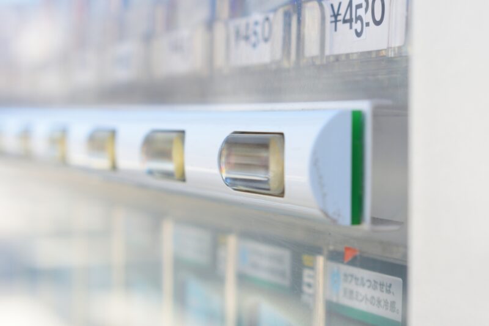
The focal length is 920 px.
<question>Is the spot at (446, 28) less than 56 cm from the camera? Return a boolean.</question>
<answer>True</answer>
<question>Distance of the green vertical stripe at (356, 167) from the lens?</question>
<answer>37.2 cm.</answer>
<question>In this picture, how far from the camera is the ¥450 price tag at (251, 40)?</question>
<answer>45.9 cm.</answer>
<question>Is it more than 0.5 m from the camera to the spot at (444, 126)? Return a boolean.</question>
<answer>False</answer>
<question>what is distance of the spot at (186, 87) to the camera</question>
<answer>52.2 cm.</answer>
